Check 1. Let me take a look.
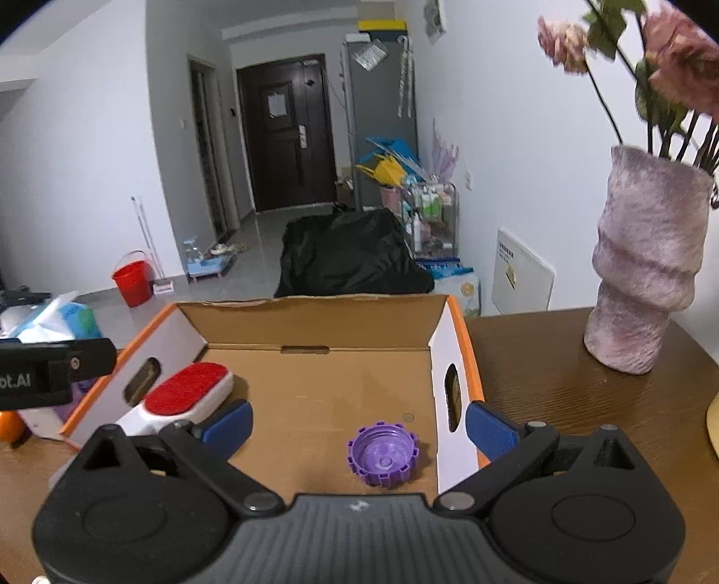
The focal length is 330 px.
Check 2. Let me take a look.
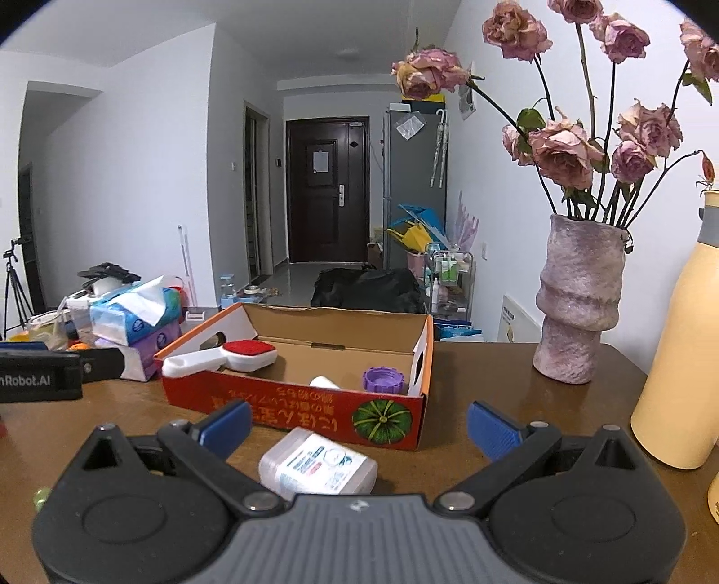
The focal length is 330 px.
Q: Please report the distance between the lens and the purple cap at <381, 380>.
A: It's about 43 centimetres away.
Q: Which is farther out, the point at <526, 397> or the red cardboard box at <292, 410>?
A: The point at <526, 397>, I'd say.
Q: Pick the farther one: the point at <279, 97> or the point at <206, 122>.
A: The point at <279, 97> is the farther one.
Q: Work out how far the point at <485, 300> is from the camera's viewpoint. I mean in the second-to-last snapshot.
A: The camera is 148 centimetres from the point at <485, 300>.
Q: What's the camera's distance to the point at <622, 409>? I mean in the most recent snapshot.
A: Estimated at 36 centimetres.
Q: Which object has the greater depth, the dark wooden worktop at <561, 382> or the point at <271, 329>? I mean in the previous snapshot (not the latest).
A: That's the point at <271, 329>.
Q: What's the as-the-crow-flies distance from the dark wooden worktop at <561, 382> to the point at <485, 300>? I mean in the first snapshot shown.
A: Close to 124 centimetres.
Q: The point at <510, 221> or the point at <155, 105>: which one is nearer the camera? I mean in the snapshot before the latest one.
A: The point at <510, 221> is in front.
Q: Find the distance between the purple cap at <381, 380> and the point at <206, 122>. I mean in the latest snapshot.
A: That's roughly 277 centimetres.
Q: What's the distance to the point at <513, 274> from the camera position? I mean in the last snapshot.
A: It's 133 centimetres away.
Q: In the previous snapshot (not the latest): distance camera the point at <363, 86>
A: I'd say 217 centimetres.
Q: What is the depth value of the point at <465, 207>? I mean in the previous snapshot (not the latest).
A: Maybe 160 centimetres.
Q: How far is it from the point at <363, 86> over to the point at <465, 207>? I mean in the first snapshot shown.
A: Around 150 centimetres.
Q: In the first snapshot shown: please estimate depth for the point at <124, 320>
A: Estimated at 210 centimetres.
